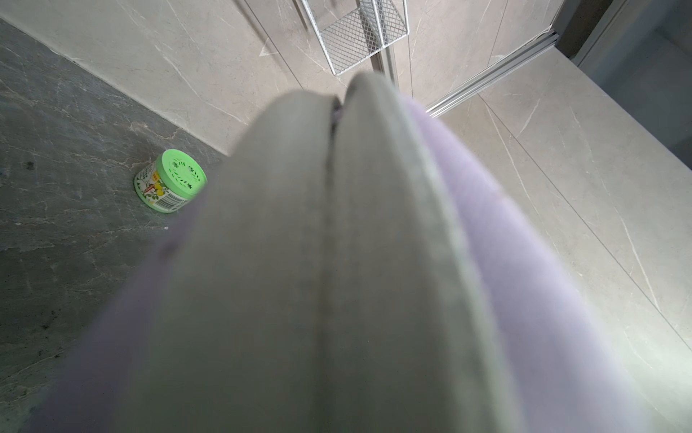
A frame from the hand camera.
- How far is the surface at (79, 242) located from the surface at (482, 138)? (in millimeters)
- Around 876 millimeters
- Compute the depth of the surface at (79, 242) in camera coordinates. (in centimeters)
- Around 23.0 centimeters
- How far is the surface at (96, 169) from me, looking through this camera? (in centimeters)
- Around 27.6 centimeters
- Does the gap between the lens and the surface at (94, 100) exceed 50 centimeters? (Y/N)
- N
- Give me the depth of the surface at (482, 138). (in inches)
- Around 29.2 inches
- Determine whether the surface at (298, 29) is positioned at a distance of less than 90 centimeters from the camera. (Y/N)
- Y
